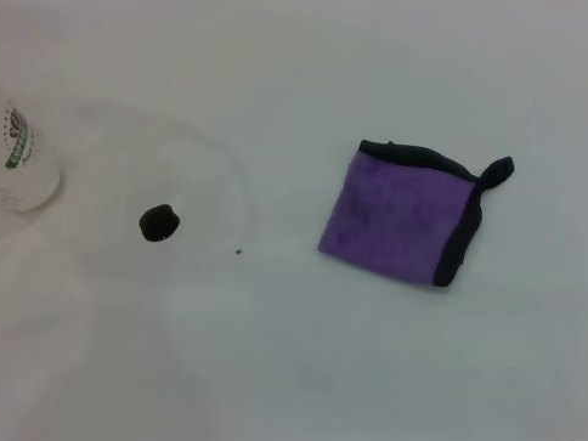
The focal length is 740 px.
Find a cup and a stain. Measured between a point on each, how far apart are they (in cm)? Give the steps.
Cup: at (21, 170), depth ≈ 59.5 cm
Stain: at (158, 224), depth ≈ 61.0 cm
Gap across the image ≈ 11.2 cm
Depth gap = 61.0 − 59.5 = 1.5 cm
Straight-line distance = √(gap across the image² + depth gap²) = √(11.2² + 1.5²) = 11.3 cm
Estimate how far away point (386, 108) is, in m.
0.663
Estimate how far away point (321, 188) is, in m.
0.619
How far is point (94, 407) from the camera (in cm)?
52.7
